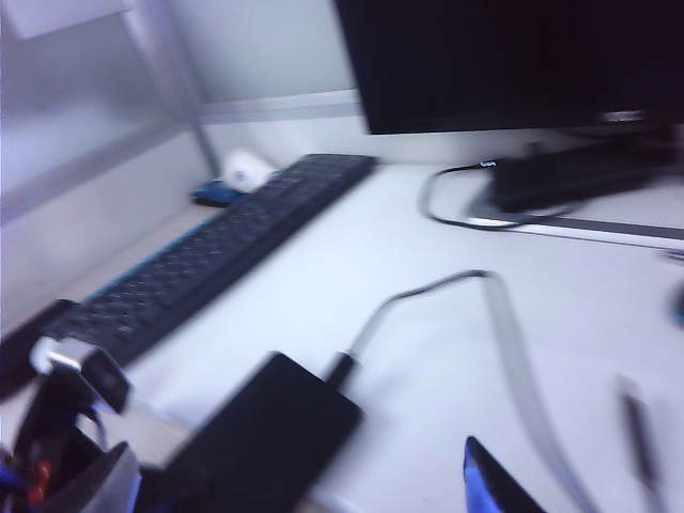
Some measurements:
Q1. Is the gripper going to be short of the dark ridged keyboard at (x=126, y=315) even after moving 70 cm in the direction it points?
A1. No

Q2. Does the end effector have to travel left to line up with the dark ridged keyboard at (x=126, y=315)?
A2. Yes

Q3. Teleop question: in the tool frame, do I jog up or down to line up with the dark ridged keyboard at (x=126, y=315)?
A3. Down

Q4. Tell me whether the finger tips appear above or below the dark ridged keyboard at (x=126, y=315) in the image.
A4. Below

